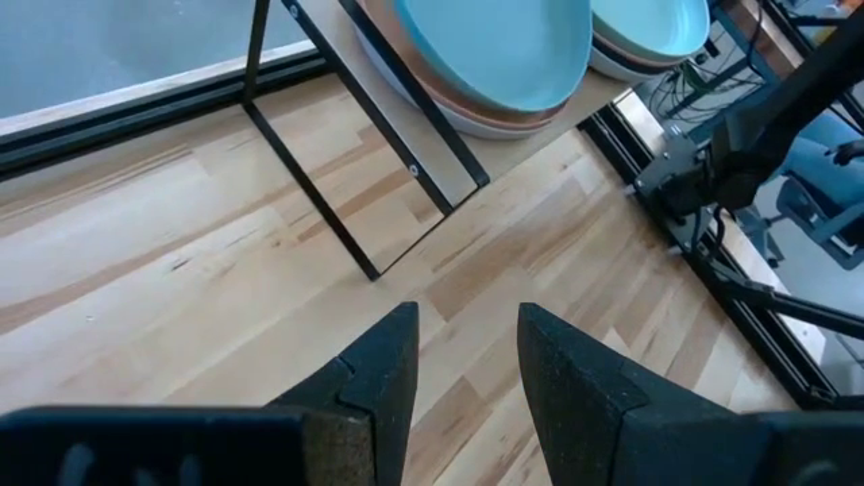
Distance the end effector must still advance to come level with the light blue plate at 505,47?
0.253 metres.

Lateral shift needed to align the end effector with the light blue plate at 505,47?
Right by 0.041 metres.

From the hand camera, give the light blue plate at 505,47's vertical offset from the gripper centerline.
Up by 0.083 metres.

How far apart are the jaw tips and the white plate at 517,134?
0.220 metres.

